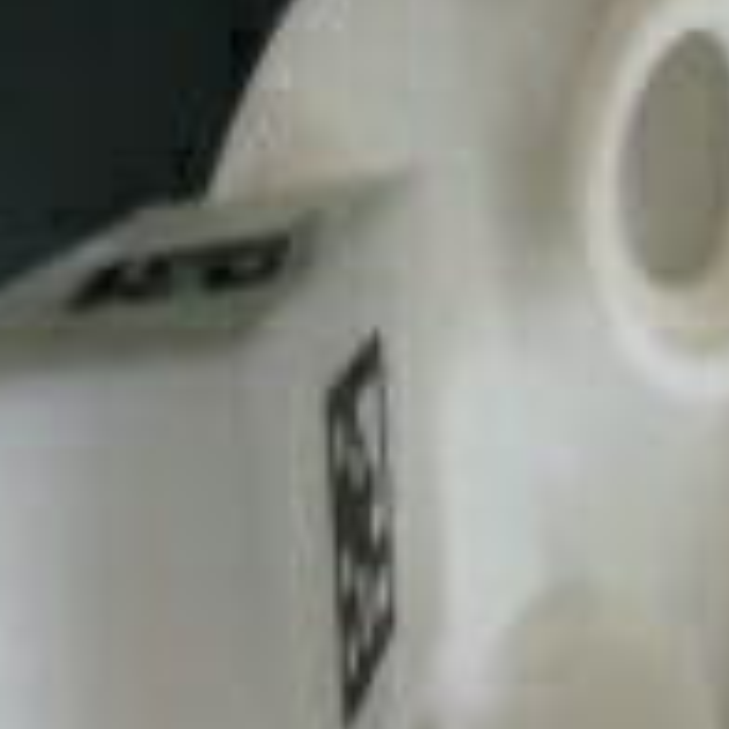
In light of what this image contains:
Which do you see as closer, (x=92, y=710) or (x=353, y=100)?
(x=92, y=710)

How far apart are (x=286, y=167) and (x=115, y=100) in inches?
1.22

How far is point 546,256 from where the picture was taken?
17.9 cm

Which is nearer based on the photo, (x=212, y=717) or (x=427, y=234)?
(x=212, y=717)

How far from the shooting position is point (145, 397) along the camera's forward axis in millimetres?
91

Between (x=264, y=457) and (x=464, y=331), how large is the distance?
0.09 m

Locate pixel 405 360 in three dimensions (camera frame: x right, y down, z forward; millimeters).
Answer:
(5, 0, 139)

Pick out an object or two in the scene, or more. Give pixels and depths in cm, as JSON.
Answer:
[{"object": "seat disc", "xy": [583, 212], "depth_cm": 16.3}, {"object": "block leg", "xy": [85, 583], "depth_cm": 9.3}]

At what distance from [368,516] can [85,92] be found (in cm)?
8.4

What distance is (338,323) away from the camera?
11.4cm

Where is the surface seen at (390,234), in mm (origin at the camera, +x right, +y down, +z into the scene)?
(3, -8, 133)

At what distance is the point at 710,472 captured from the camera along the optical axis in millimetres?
183

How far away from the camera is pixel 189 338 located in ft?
0.31

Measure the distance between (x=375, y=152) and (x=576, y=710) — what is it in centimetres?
5.6

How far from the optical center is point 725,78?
17.7 centimetres

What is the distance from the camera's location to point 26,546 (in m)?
0.09

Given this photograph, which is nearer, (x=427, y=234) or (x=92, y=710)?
(x=92, y=710)

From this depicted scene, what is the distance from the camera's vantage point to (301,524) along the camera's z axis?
102 mm
